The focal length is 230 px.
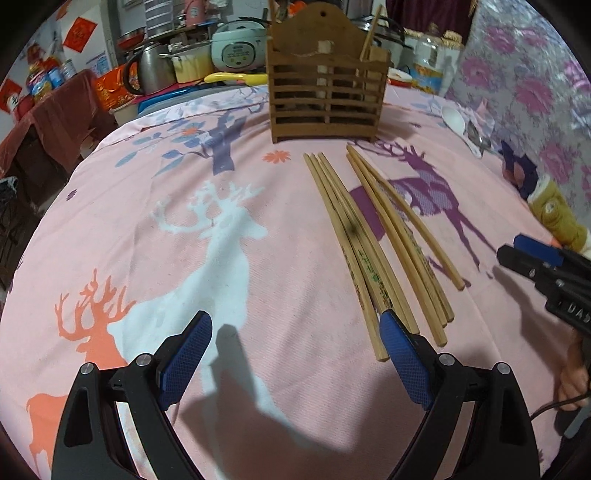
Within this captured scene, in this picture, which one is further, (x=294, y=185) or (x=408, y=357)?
(x=294, y=185)

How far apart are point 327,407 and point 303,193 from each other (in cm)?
16.4

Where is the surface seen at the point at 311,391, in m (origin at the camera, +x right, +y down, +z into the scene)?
(0.008, 0.074, 0.103)

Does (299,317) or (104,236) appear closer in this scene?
(299,317)

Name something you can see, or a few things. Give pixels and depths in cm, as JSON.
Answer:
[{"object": "wooden holder", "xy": [327, 92], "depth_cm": 21.5}, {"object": "table", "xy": [185, 222], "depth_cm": 17.0}]

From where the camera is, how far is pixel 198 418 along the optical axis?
0.089 metres

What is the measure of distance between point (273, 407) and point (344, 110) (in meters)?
0.299

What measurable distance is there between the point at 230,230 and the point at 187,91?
29.00 inches

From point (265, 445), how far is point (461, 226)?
234 mm

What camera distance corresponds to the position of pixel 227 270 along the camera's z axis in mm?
146

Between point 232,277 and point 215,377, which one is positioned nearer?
point 215,377

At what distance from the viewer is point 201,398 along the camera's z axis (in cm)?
9.6

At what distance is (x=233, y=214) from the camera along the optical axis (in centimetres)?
17.7

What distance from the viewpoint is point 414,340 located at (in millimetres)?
81

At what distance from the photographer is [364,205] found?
7.40 inches

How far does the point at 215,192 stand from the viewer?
7.58 inches

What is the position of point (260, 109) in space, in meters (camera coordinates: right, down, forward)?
(-0.061, -0.238, 0.323)

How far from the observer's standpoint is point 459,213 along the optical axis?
0.187m
